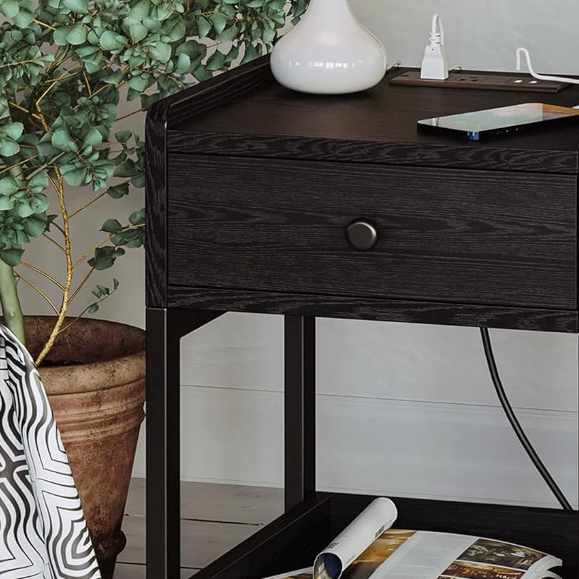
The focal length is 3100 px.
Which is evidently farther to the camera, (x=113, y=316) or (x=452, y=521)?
(x=113, y=316)

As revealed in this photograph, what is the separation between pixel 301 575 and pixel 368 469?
120cm

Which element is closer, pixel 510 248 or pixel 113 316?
pixel 510 248

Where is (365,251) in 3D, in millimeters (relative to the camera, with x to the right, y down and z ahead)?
(78, -39, 3172)

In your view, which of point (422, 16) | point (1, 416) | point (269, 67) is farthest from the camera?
point (422, 16)

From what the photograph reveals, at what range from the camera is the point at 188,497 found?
4.85 metres

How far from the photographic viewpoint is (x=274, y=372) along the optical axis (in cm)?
487

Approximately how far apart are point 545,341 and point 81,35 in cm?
119

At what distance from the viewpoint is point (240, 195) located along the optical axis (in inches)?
127

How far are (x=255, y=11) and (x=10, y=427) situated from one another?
107 centimetres

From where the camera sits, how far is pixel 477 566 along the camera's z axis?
11.7 ft

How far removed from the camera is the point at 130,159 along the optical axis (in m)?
4.07

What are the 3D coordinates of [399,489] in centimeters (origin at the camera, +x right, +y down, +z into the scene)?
(17, 31, 481)

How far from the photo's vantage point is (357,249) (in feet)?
10.4

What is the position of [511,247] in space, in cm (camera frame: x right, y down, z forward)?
(22, -4, 310)

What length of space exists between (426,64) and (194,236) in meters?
0.57

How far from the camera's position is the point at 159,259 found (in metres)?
3.28

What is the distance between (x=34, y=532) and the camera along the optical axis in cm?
308

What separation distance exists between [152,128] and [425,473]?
5.36 feet

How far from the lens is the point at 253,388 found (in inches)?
193

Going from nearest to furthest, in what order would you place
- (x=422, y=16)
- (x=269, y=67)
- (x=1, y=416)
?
(x=1, y=416) → (x=269, y=67) → (x=422, y=16)

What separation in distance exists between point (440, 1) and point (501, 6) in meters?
0.10

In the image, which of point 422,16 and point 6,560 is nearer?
point 6,560
